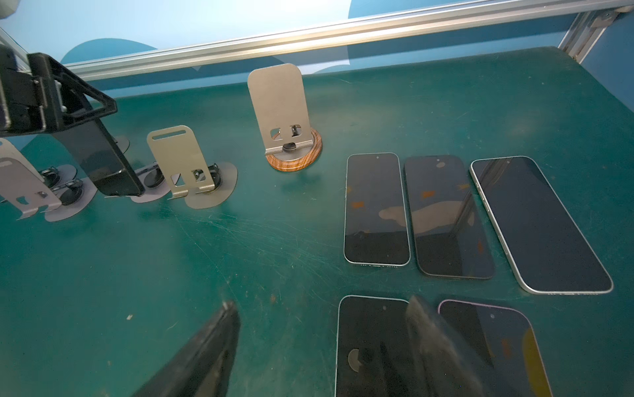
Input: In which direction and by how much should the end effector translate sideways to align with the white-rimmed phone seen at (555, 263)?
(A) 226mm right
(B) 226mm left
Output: (A) 226mm right
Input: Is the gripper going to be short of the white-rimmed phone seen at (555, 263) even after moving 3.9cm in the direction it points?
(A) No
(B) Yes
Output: (B) Yes
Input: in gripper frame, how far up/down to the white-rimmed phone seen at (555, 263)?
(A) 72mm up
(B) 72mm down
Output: (B) 72mm down
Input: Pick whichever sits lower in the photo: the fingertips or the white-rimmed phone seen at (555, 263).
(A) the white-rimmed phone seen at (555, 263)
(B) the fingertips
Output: (B) the fingertips
